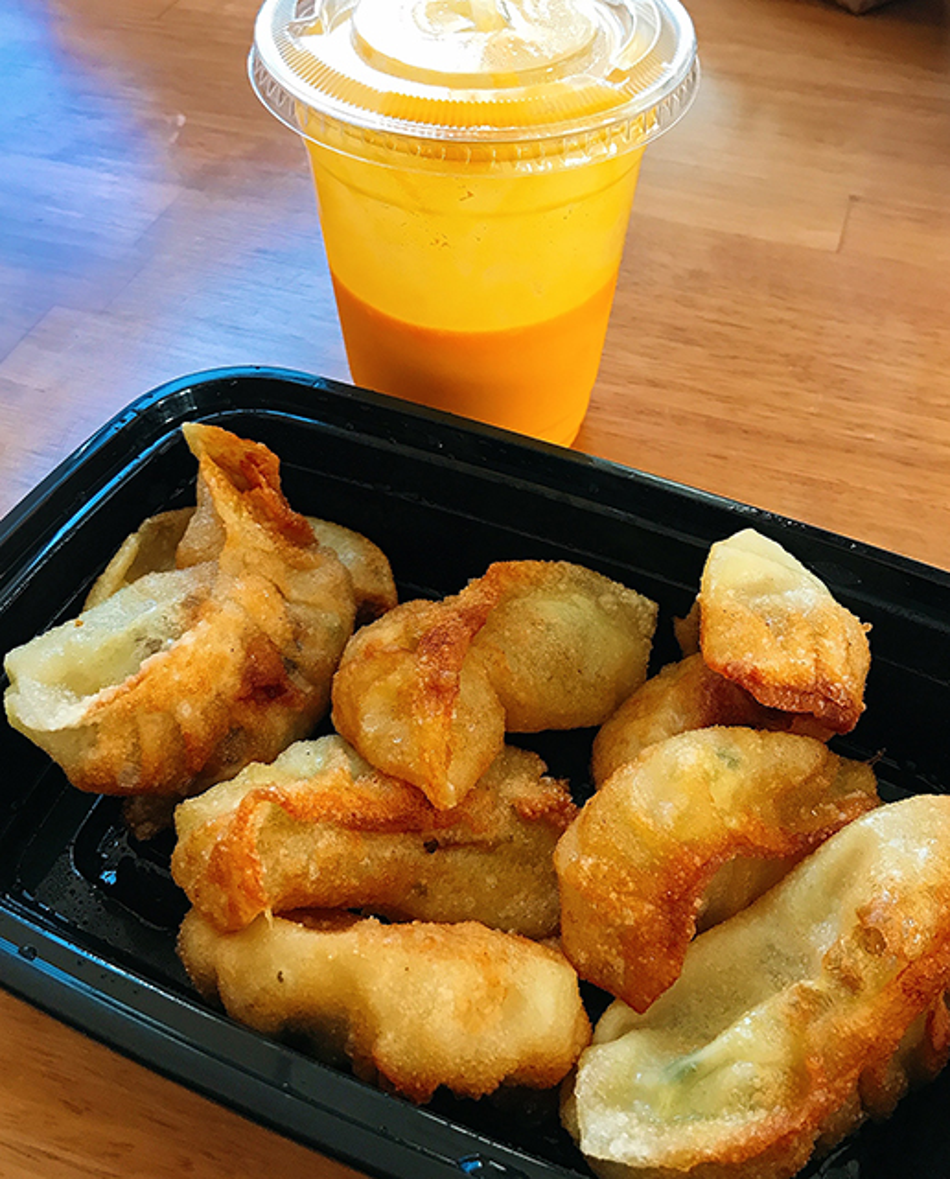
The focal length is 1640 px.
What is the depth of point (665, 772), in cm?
30.8
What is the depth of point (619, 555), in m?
0.376
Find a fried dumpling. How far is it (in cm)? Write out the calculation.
Pixel: (400, 997)
Endpoints: (179, 953), (588, 1034)
Size in the image = sqrt((588 - 179)^2 + (1034 - 953)^2) = 417 px
Actual size ≈ 7.6 cm
Depth = focal length * actual size / size in the image = 1640 * 7.6 / 417 = 29.9 cm
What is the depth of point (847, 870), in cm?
30.0
